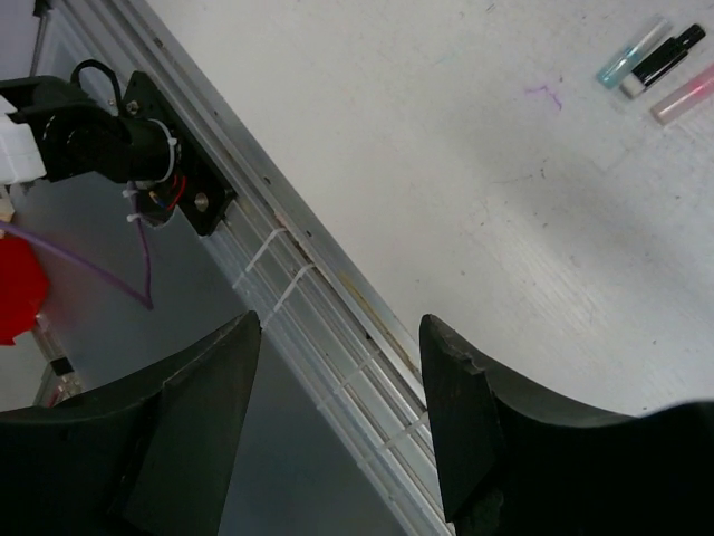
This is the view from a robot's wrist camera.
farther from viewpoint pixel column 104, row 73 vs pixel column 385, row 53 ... pixel column 104, row 73
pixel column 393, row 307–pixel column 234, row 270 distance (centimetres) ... 19.0
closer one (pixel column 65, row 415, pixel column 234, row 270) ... pixel column 65, row 415
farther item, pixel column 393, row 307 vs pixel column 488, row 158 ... pixel column 393, row 307
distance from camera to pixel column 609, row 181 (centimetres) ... 26.2
